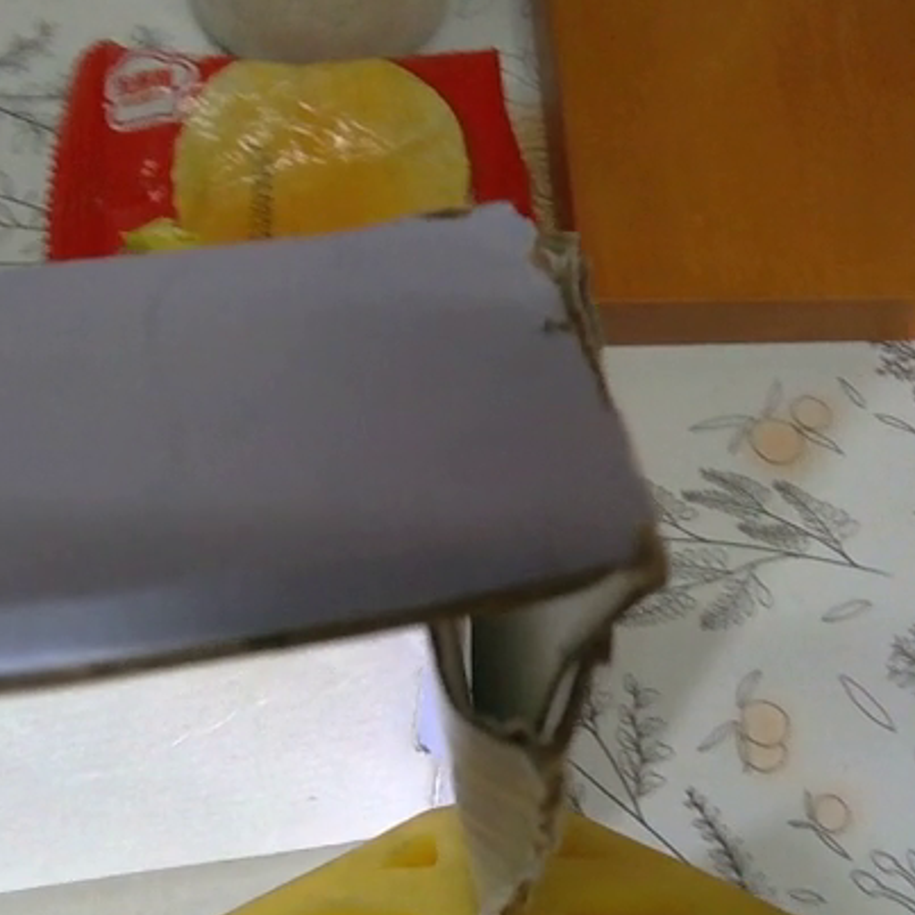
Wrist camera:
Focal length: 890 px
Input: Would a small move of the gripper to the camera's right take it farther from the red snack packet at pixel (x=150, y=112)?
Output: yes
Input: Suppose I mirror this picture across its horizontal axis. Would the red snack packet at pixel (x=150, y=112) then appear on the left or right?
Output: left
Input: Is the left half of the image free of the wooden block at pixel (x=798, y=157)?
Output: yes
